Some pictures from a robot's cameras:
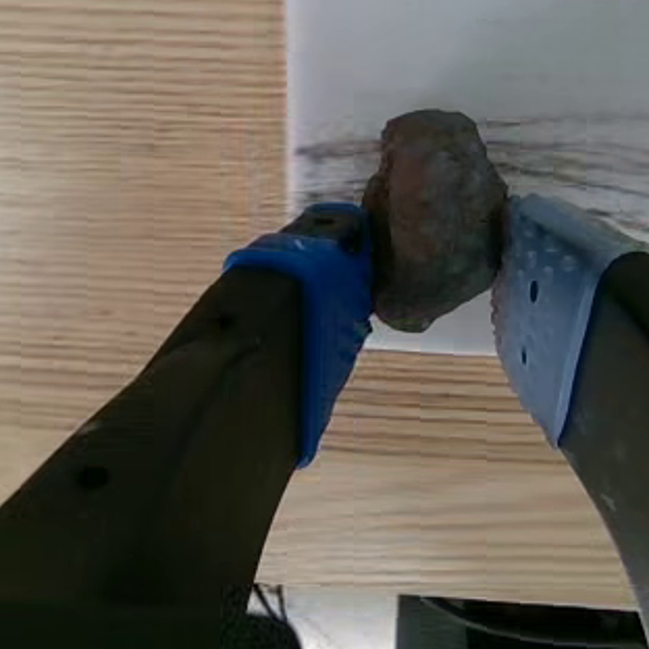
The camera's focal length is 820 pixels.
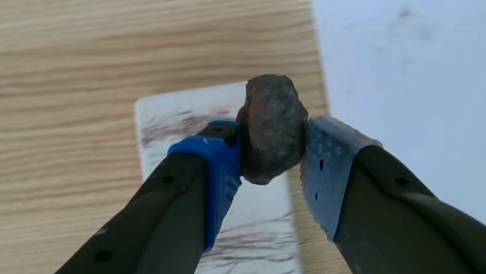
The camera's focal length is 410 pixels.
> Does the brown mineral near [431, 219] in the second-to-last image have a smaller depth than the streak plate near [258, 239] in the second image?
Yes
